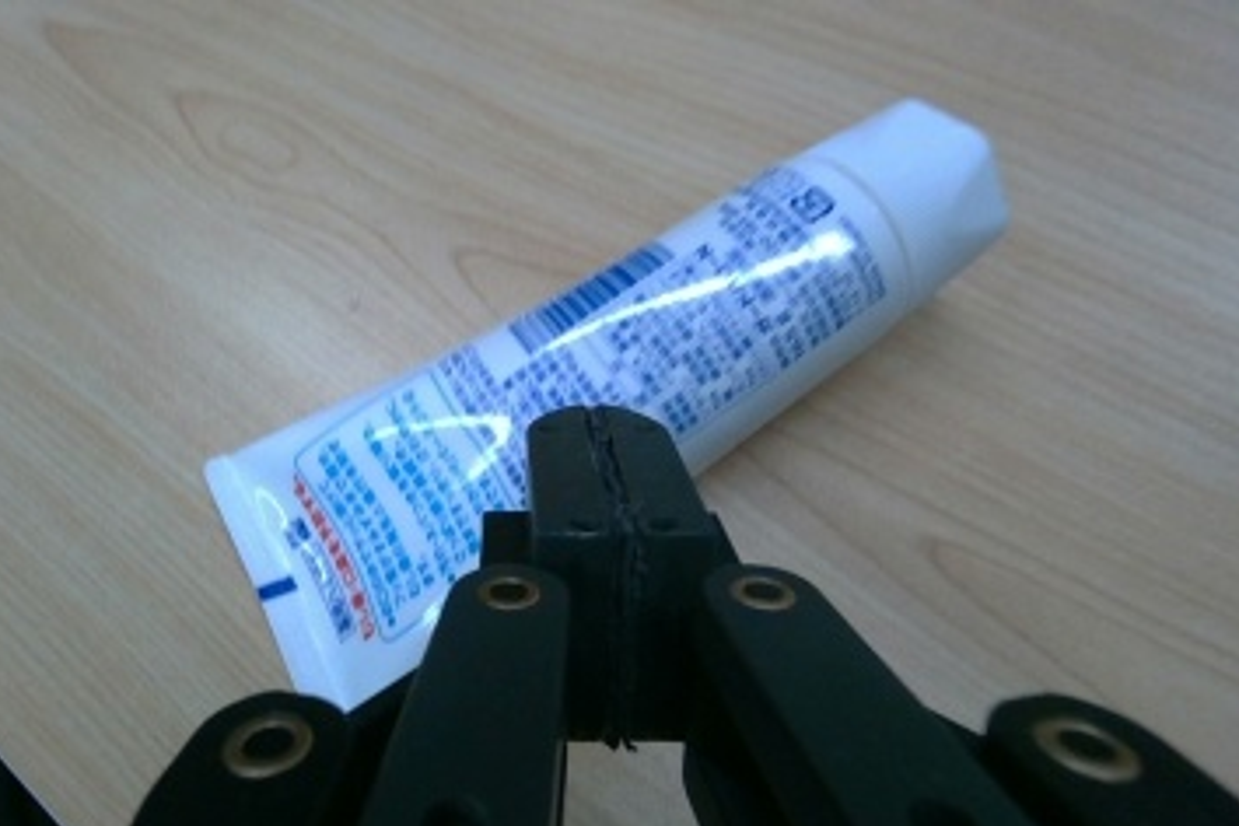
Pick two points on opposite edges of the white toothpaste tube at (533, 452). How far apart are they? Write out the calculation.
Physical size ~ 15.2 cm
Opposite edges: (259, 596), (1003, 206)
Apparent size = sqrt((1003 - 259)**2 + (596 - 206)**2) = 840 px
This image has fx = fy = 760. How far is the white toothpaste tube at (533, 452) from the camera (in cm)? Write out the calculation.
Depth = focal length * physical size / apparent size = 760 * 15.2 / 840 = 13.8 cm
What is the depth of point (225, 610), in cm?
14.5
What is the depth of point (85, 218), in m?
0.191
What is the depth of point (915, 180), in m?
0.135
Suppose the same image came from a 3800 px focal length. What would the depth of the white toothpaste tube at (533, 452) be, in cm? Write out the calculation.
Depth = focal length * physical size / apparent size = 3800 * 15.2 / 840 = 68.8 cm
